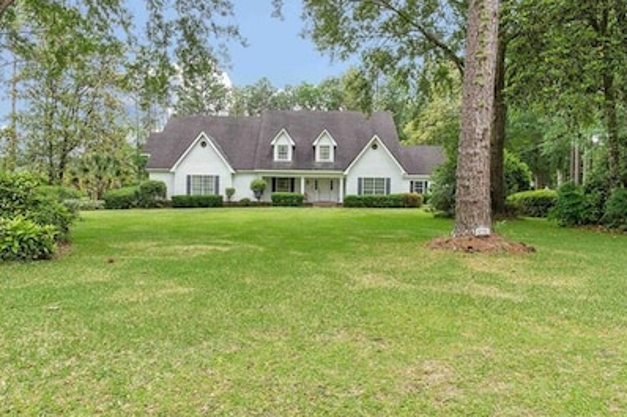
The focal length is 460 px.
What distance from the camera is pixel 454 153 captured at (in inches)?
699

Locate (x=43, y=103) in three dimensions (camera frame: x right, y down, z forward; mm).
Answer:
(-14162, -5543, 23510)

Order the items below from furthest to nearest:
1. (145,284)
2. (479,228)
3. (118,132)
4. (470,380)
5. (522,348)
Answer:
(118,132), (479,228), (145,284), (522,348), (470,380)

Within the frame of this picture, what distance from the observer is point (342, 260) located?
716 cm

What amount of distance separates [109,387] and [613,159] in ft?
48.8

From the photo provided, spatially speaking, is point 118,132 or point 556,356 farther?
point 118,132

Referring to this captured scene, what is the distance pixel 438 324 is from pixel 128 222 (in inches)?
475

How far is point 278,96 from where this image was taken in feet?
164

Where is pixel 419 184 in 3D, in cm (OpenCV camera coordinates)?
(682, -155, 2962)

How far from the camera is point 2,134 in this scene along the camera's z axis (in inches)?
931

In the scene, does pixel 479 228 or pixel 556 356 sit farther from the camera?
pixel 479 228

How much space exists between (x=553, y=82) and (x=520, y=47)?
50.8 inches

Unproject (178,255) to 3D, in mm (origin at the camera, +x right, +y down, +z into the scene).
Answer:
(-2198, 761, 7426)

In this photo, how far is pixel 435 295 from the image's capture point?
5.01 m

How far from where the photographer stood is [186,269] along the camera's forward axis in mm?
6207

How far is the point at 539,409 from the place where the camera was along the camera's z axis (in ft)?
8.33

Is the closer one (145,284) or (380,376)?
(380,376)

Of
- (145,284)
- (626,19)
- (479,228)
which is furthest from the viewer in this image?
(626,19)

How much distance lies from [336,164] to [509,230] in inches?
689

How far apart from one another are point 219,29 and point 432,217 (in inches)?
389

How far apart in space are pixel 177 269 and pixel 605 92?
1270 cm

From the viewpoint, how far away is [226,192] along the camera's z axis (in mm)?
27764

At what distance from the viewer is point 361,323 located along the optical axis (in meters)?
3.99
